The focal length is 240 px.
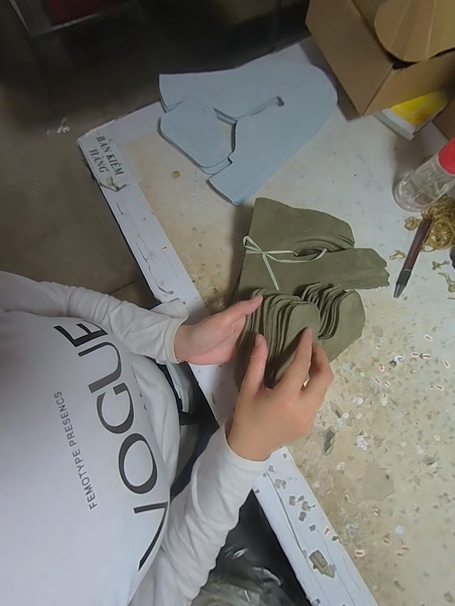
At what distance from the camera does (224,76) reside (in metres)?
0.414

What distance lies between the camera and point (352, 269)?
31.5 centimetres

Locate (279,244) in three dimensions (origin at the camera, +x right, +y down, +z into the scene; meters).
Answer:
(0.068, -0.076, 0.316)

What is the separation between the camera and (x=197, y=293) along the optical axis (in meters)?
0.353

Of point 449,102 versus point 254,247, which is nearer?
point 254,247

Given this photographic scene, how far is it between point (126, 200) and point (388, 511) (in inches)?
22.13

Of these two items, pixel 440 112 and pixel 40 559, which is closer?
pixel 40 559

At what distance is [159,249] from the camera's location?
36.9 centimetres

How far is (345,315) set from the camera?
0.284 meters

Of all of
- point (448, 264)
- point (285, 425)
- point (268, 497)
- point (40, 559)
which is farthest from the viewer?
point (448, 264)

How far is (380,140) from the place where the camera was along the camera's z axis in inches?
16.33

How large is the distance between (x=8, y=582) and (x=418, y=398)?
0.426 meters

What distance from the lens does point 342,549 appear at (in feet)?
0.956

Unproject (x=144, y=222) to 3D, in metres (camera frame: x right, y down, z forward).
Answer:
(-0.129, -0.125, 0.377)

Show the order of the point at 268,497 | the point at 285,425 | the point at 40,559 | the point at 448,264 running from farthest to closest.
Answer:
the point at 448,264, the point at 268,497, the point at 285,425, the point at 40,559

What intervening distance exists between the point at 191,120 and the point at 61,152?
160.7 centimetres

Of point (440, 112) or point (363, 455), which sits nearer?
point (363, 455)

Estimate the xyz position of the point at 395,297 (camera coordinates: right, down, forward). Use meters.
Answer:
(0.247, -0.009, 0.357)

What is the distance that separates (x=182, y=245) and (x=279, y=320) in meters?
0.196

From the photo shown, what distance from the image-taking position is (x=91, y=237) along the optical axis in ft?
4.628

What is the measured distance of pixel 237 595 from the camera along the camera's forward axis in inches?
11.69

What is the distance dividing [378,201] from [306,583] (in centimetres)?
52.6

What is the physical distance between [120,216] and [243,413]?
0.336 m
